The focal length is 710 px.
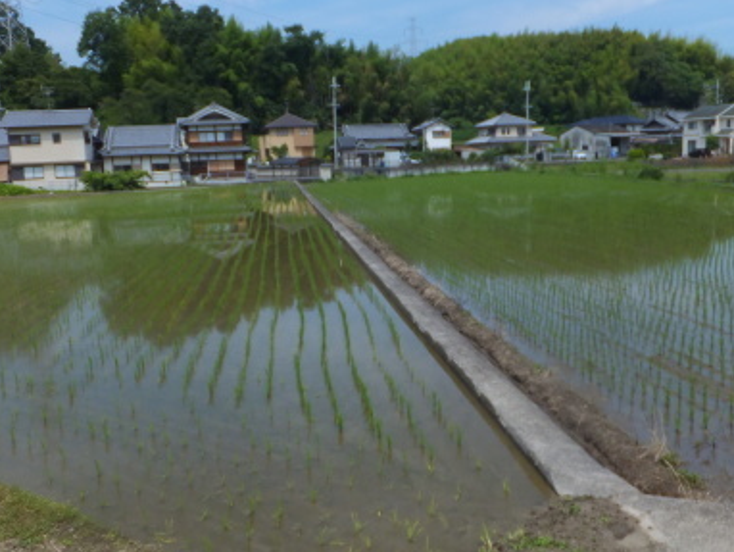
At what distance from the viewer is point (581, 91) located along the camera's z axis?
65237 millimetres

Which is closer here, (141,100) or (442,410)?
(442,410)

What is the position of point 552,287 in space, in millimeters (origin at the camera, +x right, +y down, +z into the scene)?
(2583, 161, 9908)

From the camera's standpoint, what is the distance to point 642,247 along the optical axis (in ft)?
42.6

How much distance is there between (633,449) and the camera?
15.2ft

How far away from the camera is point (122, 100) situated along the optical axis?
49.0 meters

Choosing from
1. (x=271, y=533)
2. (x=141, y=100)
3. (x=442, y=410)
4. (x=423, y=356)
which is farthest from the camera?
(x=141, y=100)

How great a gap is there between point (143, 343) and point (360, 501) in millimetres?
4461

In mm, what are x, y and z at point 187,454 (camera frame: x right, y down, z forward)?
(-1235, 1230, 4919)

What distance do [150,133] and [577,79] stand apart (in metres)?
41.5

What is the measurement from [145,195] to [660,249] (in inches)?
968

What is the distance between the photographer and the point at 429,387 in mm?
6361

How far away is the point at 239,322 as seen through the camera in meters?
8.90

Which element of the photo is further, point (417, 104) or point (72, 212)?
point (417, 104)

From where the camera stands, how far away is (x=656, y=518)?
3.71 metres

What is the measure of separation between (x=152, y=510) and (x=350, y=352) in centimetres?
349

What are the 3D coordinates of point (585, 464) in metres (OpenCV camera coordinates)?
(1.38, 1.19, 4.50)

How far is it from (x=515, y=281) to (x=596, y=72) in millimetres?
60486

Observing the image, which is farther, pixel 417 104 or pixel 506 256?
pixel 417 104

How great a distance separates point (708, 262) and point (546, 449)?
25.6ft

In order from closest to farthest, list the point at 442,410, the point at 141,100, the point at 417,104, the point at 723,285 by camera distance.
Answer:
the point at 442,410 → the point at 723,285 → the point at 141,100 → the point at 417,104

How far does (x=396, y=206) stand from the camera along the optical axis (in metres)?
22.7

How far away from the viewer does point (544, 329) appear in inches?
309
